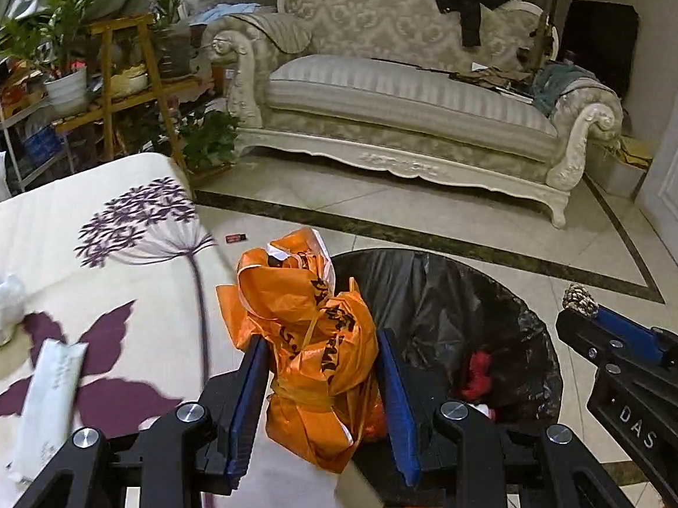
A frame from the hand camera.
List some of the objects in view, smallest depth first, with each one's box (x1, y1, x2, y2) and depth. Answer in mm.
1. black trash bin: [333, 248, 563, 506], 372 mm
2. green potted plant: [179, 109, 240, 176], 1331 mm

